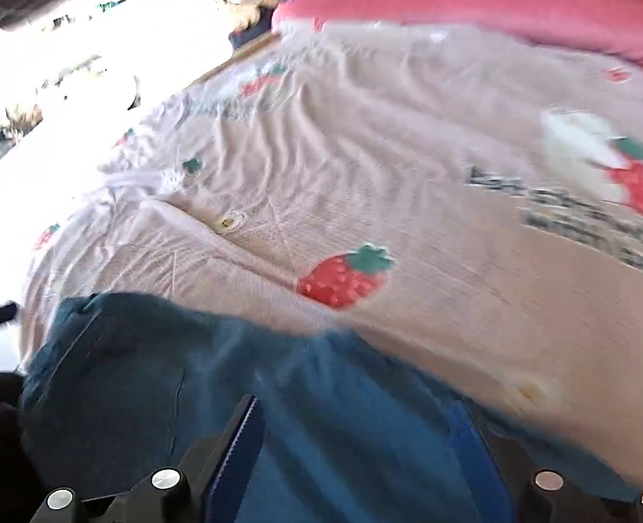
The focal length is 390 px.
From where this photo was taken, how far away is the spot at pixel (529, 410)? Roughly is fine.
About 0.17 metres.

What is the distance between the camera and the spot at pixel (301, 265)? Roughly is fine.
I'd estimate 0.30 metres.

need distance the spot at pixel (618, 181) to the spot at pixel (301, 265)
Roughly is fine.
Around 0.28 metres, point to point.

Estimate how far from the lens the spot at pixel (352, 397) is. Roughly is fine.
Depth: 0.19 metres.

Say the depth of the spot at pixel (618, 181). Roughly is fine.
Approximately 0.25 metres.

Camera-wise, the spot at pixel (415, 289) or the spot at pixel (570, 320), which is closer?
The spot at pixel (570, 320), it seems.

